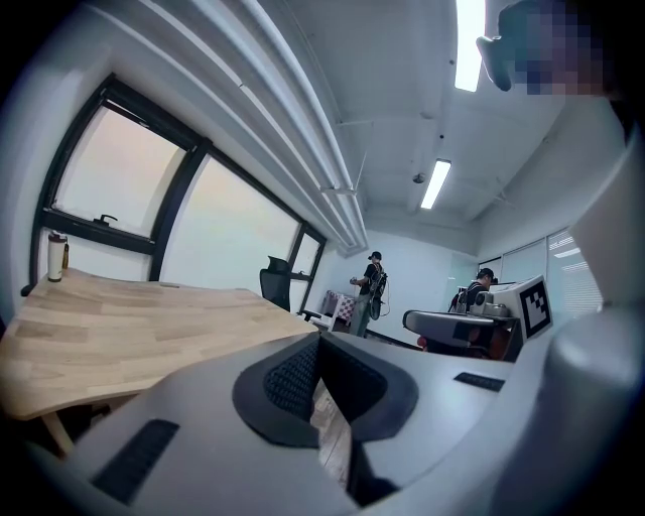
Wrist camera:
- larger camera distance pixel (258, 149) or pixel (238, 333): Pixel (258, 149)
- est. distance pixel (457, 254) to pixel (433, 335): 4.2 m
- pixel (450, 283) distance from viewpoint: 2.8 m
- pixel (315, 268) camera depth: 3.0 m
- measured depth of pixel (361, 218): 2.1 m
